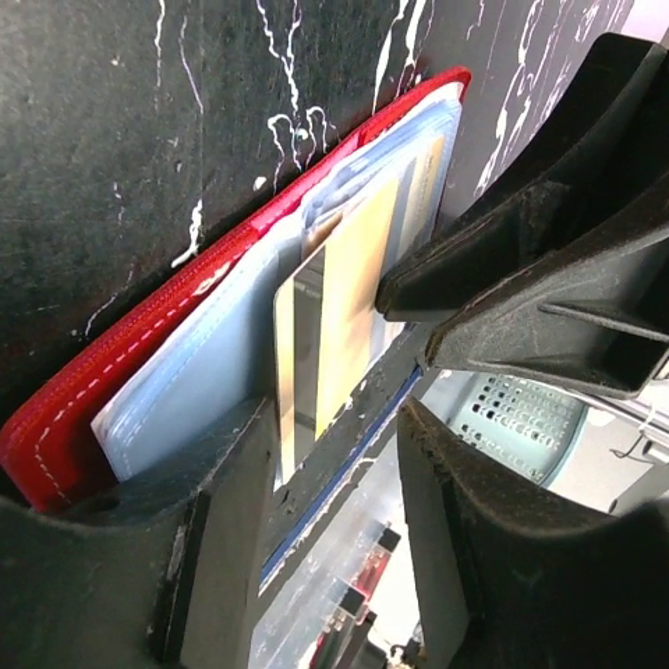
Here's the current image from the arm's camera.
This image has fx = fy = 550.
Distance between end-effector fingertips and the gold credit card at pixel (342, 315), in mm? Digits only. 26
